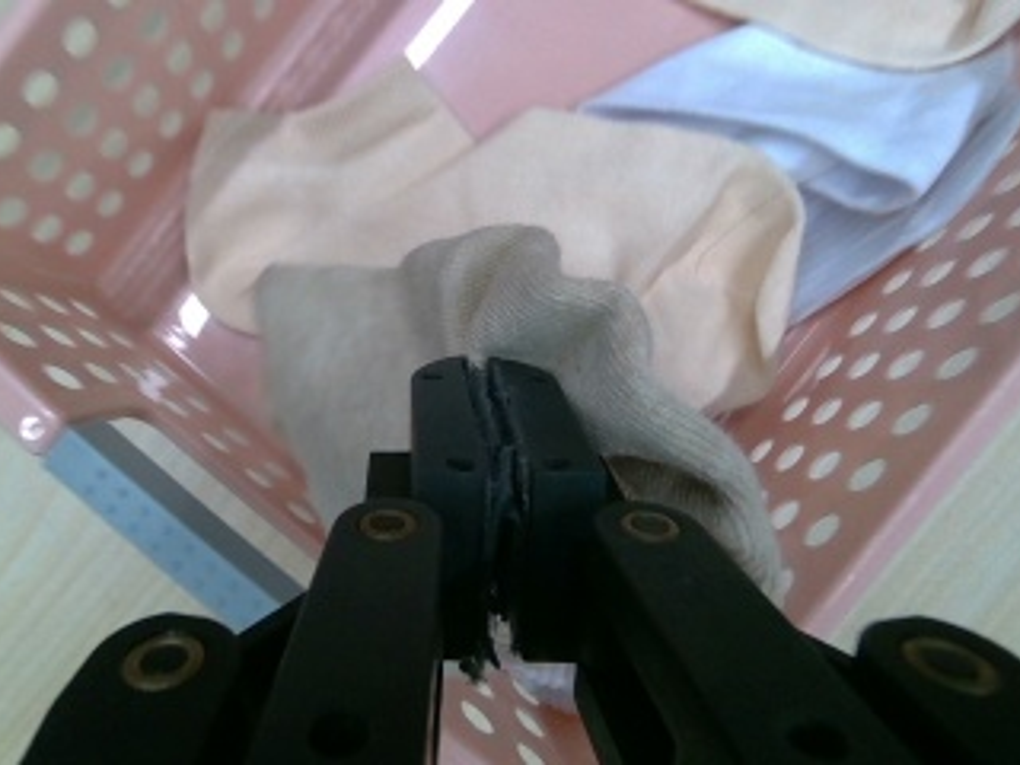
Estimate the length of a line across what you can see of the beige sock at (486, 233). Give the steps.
Physical span ≈ 17.6 cm
Edge pixels: (191, 182), (791, 286)
Apparent span = √((791 - 191)² + (286 - 182)²) = 609 px
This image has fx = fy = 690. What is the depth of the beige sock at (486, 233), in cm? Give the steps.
Distance = focal length × physical span / apparent span = 690 × 17.6 / 609 = 19.9 cm
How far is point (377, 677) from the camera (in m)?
0.053
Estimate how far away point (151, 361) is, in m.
0.207
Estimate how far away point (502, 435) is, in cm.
9.5
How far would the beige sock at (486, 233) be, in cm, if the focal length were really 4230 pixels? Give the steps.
Distance = focal length × physical span / apparent span = 4230 × 17.6 / 609 = 122.2 cm
